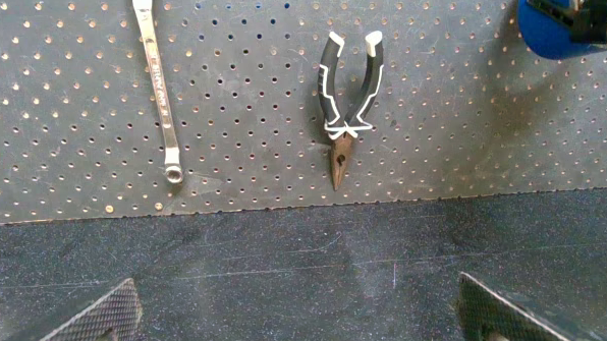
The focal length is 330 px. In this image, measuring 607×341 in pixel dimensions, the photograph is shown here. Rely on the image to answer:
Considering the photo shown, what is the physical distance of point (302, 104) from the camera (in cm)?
33.1

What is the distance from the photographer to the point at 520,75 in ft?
1.161

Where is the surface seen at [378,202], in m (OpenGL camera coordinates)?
(0.087, -0.037, -0.391)

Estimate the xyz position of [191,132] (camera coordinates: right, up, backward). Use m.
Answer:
(-0.112, 0.038, -0.327)

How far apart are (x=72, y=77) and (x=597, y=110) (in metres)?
0.547

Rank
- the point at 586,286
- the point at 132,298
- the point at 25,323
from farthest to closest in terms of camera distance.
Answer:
the point at 586,286, the point at 25,323, the point at 132,298

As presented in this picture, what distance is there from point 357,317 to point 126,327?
0.203 m

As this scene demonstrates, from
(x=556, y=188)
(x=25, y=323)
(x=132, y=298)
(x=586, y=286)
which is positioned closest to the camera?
(x=132, y=298)

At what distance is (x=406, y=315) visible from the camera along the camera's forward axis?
262mm

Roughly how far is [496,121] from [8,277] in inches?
19.84

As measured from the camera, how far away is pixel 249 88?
31.8 cm

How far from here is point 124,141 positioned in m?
0.321

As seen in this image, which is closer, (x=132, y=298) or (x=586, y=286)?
(x=132, y=298)

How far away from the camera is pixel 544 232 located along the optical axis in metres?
0.355

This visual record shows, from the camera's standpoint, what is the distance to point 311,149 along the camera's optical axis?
0.353 meters

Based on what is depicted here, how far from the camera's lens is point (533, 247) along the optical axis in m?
0.334

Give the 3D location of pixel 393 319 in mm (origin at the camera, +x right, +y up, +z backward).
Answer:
(70, -116, -259)

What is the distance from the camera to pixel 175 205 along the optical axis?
35.7 centimetres

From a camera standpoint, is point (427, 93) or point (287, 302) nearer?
point (287, 302)

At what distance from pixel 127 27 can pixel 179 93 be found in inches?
2.68

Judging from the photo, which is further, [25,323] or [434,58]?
[434,58]

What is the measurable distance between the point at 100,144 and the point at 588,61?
0.508 metres

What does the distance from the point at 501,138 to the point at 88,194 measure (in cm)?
45.8
